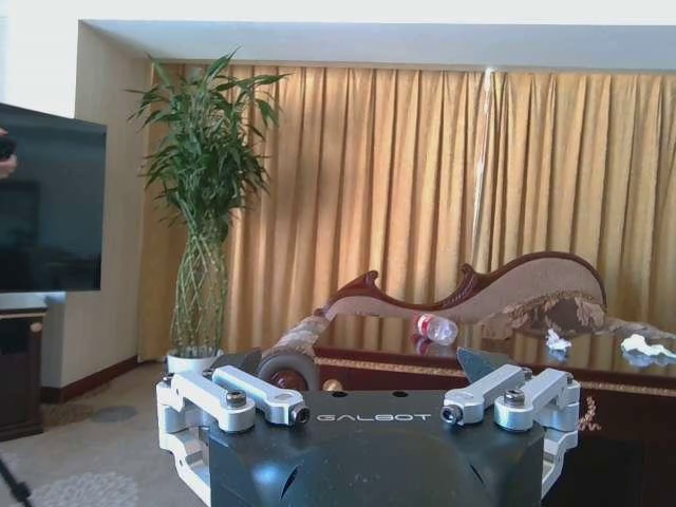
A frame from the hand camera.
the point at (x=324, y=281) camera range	309.4 cm
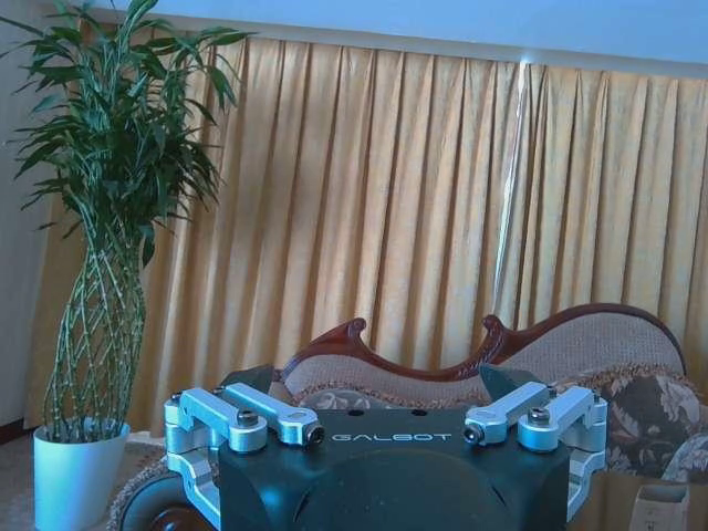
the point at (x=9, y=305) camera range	220.3 cm
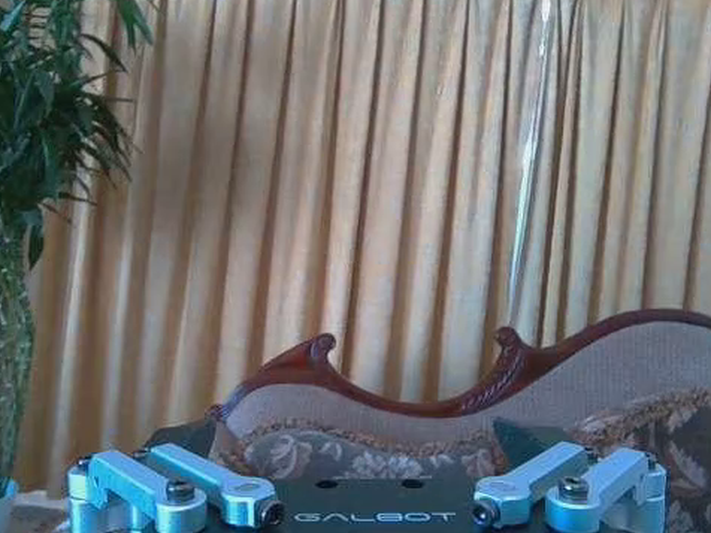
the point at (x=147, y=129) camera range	233.6 cm
